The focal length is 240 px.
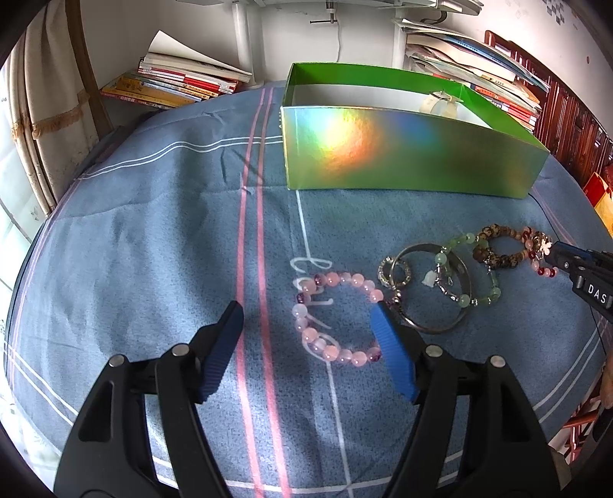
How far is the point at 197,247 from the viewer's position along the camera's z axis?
15.9 cm

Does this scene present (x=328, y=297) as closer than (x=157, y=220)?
Yes

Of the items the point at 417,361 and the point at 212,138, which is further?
the point at 212,138

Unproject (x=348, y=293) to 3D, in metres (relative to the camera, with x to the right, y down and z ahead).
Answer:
(0.025, 0.030, 0.137)

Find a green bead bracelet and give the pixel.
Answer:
(469, 272)

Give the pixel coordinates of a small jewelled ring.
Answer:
(394, 271)

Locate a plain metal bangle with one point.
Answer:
(435,287)

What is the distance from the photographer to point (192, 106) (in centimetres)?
35.3

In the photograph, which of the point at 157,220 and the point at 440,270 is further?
the point at 157,220

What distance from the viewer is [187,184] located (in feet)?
0.663

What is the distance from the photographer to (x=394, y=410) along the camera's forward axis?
0.093 m

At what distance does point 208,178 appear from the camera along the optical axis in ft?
0.699

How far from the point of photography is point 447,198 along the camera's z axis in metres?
0.186

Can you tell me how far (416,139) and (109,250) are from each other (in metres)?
0.277

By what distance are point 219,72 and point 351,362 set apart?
0.478 meters

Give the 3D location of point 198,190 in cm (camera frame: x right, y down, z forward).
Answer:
(-10.0, -4.9, 19.9)

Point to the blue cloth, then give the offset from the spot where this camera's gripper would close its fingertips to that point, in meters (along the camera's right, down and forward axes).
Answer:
(153, 245), offset (-0.123, -0.033, 0.031)

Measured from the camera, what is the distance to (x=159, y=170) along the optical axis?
0.746 ft

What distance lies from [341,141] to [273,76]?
0.483m

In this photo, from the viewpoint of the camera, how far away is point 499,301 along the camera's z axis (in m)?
0.123

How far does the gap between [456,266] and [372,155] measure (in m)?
0.102

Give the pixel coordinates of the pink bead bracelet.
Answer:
(333, 316)
